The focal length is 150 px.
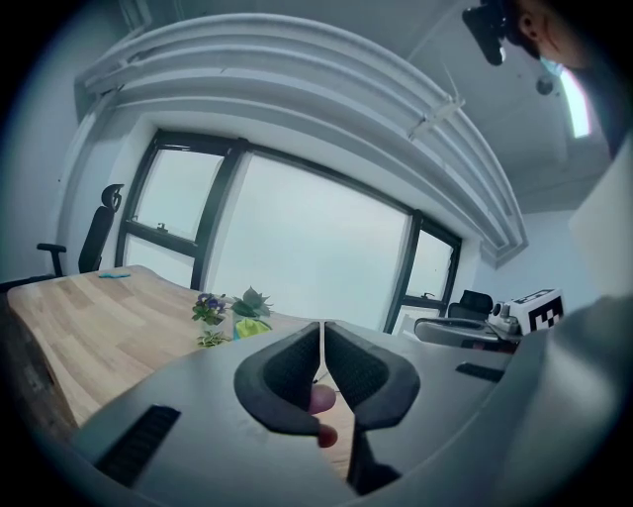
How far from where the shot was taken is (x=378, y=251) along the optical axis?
1.31 m

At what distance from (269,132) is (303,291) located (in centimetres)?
119.2

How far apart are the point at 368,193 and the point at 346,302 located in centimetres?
97.6

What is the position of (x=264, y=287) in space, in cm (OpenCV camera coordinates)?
(-42.8, 28.5, 109.9)

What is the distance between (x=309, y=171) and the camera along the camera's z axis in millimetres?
1132

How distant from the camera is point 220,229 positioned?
1.00 m

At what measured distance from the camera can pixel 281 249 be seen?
1.12 m

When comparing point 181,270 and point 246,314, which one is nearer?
point 246,314

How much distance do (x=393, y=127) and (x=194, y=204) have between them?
1.53m

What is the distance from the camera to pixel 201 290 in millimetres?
920

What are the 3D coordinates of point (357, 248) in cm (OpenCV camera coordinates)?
(32.6, -2.6, 126.1)

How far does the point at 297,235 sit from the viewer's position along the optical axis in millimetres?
1142

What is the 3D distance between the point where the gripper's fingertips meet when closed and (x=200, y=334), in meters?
0.54

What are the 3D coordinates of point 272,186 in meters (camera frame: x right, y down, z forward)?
(-0.369, -0.504, 1.084)

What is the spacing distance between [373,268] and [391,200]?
65.3cm

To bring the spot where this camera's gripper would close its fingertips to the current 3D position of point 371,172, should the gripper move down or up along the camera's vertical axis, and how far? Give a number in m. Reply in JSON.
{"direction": "up", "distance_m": 0.640}

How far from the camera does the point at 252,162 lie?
3.405 feet

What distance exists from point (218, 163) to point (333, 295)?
1.44m

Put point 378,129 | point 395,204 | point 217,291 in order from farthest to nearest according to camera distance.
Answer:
point 395,204 > point 217,291 > point 378,129

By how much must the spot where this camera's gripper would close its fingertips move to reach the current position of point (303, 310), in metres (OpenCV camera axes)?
(-0.144, 0.436, 1.062)

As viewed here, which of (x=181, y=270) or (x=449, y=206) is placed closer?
(x=181, y=270)

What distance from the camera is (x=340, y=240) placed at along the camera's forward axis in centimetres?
122.3

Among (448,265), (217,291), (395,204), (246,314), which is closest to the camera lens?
(246,314)

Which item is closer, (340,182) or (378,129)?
(378,129)

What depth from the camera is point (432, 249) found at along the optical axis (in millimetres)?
1440

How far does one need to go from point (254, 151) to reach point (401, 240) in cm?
153.0

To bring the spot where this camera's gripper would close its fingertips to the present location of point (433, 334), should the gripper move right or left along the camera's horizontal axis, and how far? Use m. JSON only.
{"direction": "right", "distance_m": 0.128}
